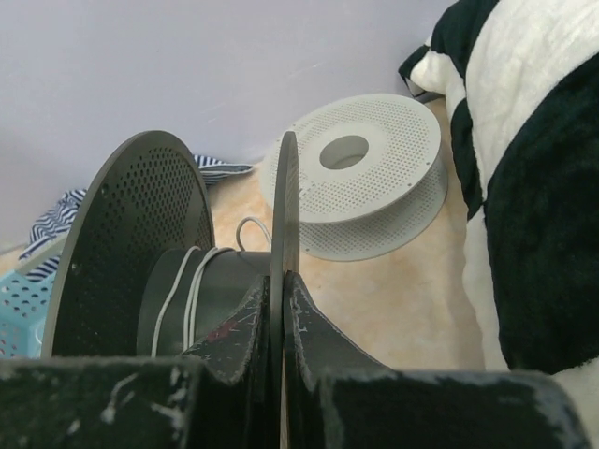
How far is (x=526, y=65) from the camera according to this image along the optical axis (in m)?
0.268

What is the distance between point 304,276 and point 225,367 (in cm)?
36.6

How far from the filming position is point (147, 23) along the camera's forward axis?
494 millimetres

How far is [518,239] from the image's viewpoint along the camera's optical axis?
22.9 cm

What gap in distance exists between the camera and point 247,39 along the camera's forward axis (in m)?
0.517

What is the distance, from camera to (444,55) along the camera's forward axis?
468 millimetres

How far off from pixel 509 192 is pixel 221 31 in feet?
1.344

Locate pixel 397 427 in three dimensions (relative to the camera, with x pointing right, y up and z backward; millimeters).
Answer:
(7, -16, -31)

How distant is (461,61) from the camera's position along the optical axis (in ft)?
1.348

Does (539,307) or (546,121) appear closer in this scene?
(539,307)

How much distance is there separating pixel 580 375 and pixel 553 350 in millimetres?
18

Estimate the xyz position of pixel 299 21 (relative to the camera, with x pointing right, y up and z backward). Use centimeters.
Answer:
(-0.1, 25.4, -50.6)

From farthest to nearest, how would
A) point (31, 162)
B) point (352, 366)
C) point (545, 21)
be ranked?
point (31, 162), point (545, 21), point (352, 366)

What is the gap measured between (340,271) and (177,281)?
26.7cm

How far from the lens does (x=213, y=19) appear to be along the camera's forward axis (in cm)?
49.6

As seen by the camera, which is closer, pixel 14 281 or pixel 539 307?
pixel 539 307

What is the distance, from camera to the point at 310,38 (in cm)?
52.1

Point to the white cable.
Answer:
(192, 297)
